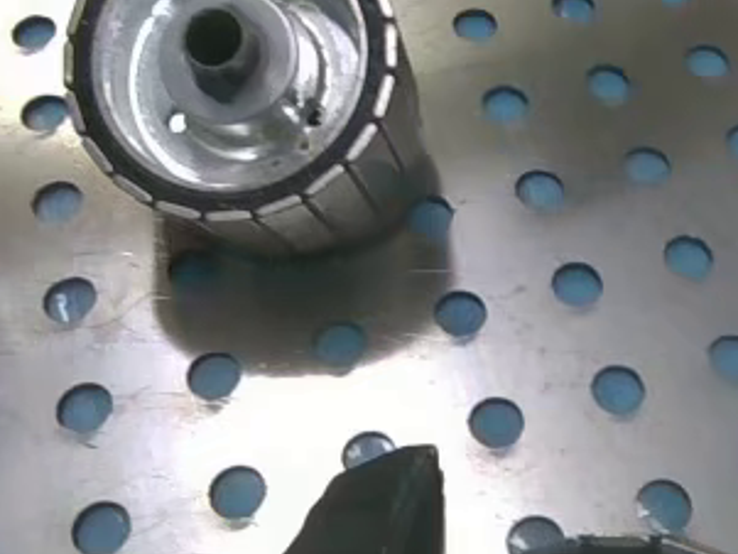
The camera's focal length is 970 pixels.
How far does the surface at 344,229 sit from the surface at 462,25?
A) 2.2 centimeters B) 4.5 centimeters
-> B
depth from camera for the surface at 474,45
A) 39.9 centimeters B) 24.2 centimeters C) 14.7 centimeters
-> C
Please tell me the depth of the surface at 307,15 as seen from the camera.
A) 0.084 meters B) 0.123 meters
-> B
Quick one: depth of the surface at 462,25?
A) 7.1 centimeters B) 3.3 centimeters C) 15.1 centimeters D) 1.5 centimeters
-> C
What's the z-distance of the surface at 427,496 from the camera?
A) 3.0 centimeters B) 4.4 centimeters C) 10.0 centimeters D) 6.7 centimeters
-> C
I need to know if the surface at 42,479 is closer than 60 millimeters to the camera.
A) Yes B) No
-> B
